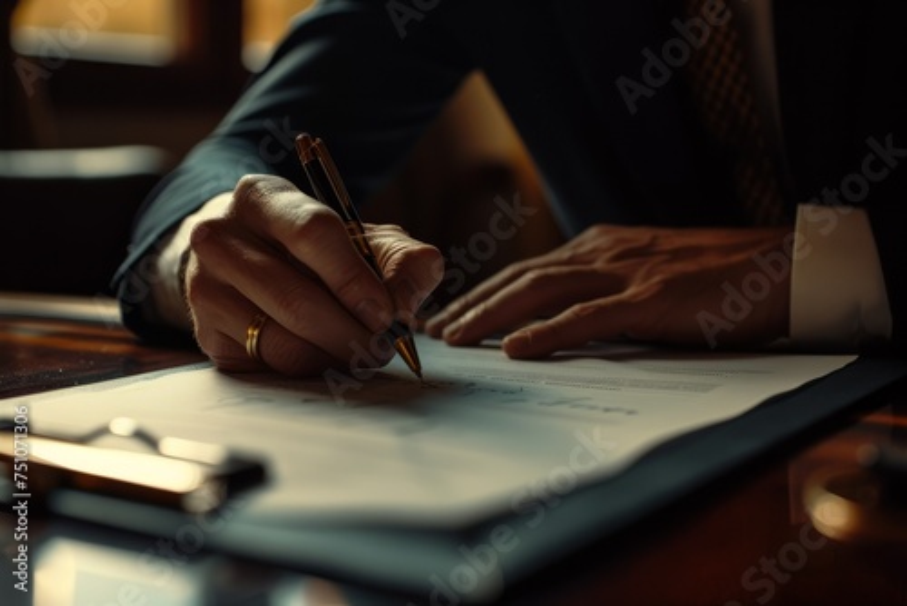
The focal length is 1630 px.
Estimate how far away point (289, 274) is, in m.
0.720
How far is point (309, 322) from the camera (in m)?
0.711
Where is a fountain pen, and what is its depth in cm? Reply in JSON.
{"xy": [354, 227], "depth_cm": 72.3}
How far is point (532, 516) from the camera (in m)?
0.511
